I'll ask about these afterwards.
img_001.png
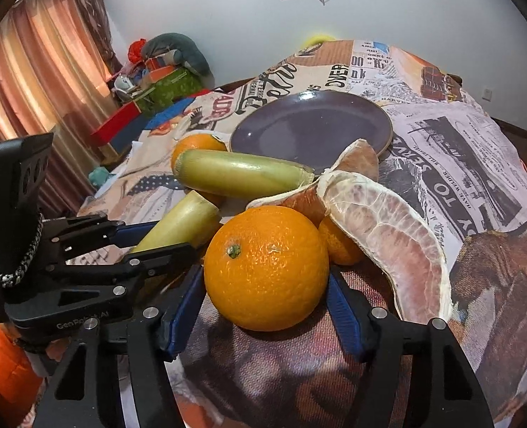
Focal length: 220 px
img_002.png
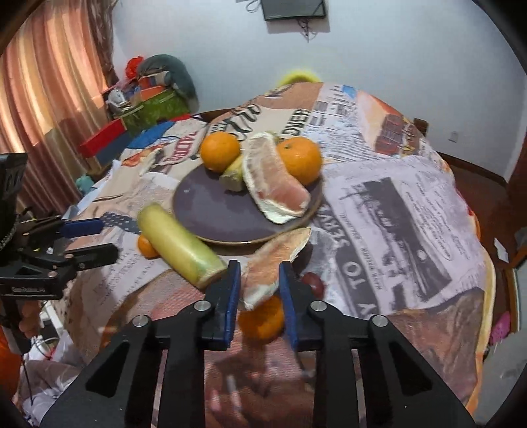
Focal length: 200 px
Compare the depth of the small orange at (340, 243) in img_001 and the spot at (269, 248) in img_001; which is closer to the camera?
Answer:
the spot at (269, 248) in img_001
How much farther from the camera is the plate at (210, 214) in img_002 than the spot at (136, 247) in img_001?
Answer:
9.5 cm
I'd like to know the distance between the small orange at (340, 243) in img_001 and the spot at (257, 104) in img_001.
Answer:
31.4 cm
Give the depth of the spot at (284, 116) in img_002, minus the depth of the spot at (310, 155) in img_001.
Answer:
23.0 cm
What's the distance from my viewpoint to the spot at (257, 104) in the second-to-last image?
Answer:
34.9 cm
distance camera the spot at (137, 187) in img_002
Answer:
30.7 cm
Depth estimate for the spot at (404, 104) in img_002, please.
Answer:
97.8 cm
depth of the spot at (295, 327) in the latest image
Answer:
6.8 cm
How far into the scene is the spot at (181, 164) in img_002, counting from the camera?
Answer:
33.0 cm
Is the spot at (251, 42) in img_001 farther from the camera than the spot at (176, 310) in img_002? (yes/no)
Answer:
yes
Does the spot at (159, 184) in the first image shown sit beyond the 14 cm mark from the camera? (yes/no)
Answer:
yes
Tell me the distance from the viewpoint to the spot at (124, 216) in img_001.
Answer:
24.5 cm
